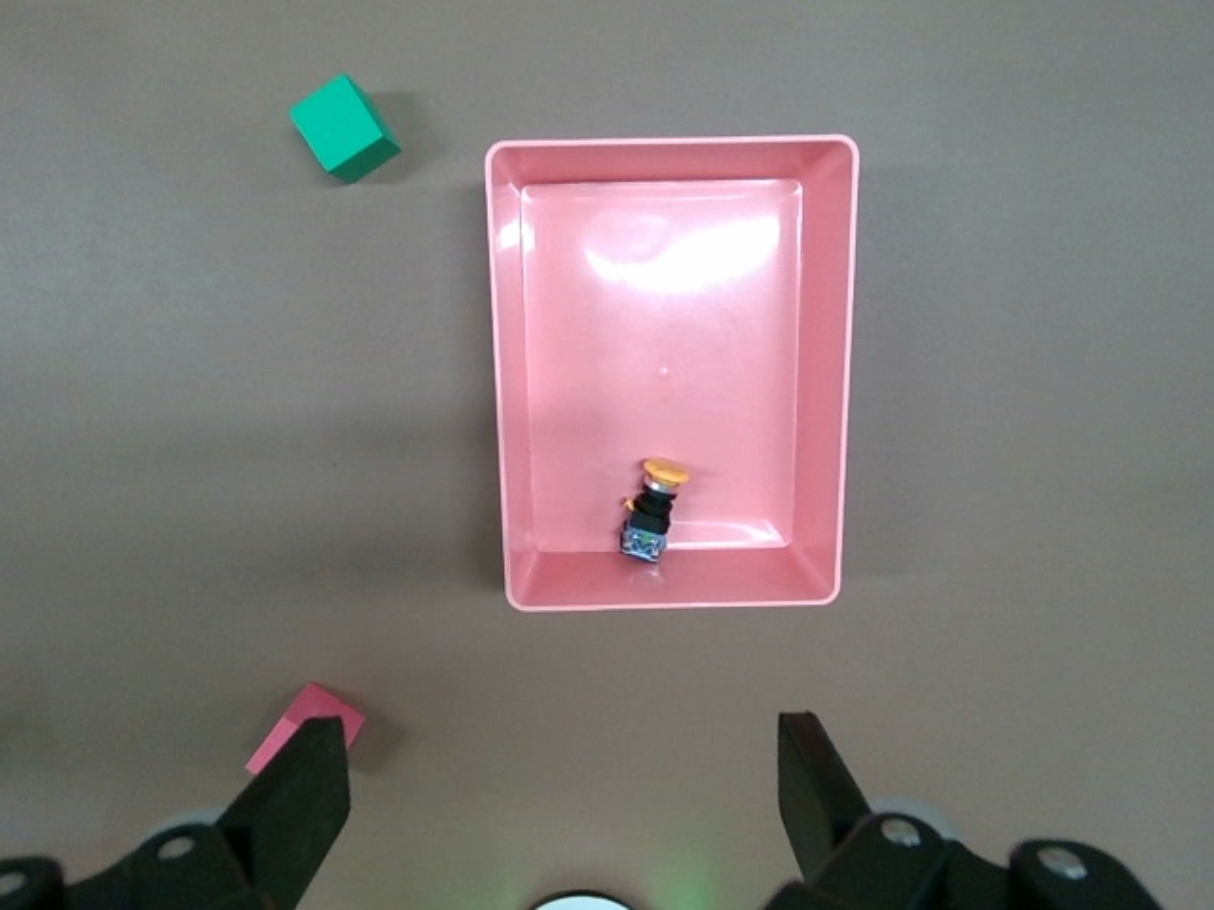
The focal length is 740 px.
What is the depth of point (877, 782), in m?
0.673
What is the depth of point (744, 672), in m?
0.650
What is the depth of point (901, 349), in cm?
59.0
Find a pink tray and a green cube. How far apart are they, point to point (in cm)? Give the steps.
Pink tray: at (672, 273), depth ≈ 57.9 cm
Green cube: at (338, 122), depth ≈ 51.0 cm
Offset across the image ≈ 25.6 cm
Depth offset = 57.9 − 51.0 = 6.9 cm
Distance = √(offset across the image² + depth offset²) = √(25.6² + 6.9²) = 26.5 cm
